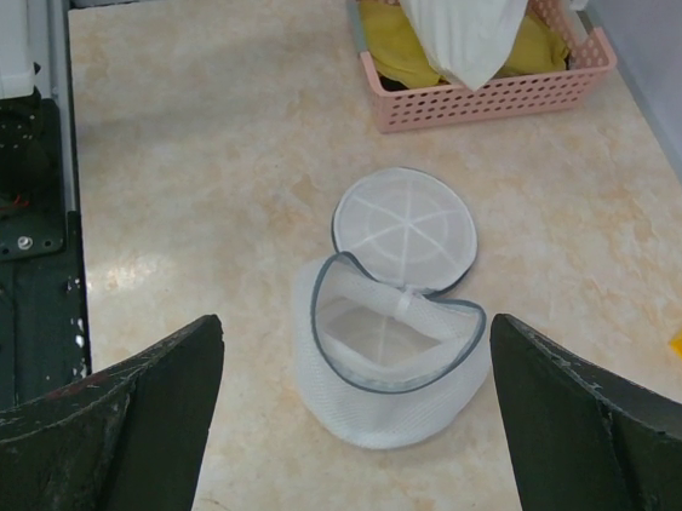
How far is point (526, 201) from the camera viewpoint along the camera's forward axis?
61.1 centimetres

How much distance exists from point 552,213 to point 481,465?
0.298 meters

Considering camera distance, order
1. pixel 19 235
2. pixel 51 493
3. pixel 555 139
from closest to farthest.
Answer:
pixel 51 493 → pixel 19 235 → pixel 555 139

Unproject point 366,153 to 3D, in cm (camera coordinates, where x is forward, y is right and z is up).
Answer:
(62.7, 3.1, 12.3)

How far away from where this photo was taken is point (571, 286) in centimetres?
57.2

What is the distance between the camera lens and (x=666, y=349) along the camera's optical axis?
547 mm

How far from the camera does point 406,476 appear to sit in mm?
490

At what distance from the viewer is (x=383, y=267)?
1.791 ft

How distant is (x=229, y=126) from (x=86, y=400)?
22.91 inches

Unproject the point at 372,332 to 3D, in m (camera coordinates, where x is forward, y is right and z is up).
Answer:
(0.542, 0.033, -0.079)

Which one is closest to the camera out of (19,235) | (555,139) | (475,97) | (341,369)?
(341,369)

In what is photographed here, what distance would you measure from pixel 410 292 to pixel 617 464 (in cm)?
42.7

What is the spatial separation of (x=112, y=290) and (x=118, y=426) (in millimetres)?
505

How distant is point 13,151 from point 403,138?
40.8 centimetres

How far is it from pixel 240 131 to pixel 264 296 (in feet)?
0.688

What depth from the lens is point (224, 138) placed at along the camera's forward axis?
0.627m

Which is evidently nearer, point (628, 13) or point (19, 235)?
point (19, 235)

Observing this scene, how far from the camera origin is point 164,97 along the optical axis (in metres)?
0.646

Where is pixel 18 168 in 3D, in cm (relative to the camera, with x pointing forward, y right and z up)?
(53.2, -31.8, 8.6)

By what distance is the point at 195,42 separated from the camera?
68.1cm

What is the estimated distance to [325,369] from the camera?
1.498 ft

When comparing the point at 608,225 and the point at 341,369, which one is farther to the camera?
the point at 608,225
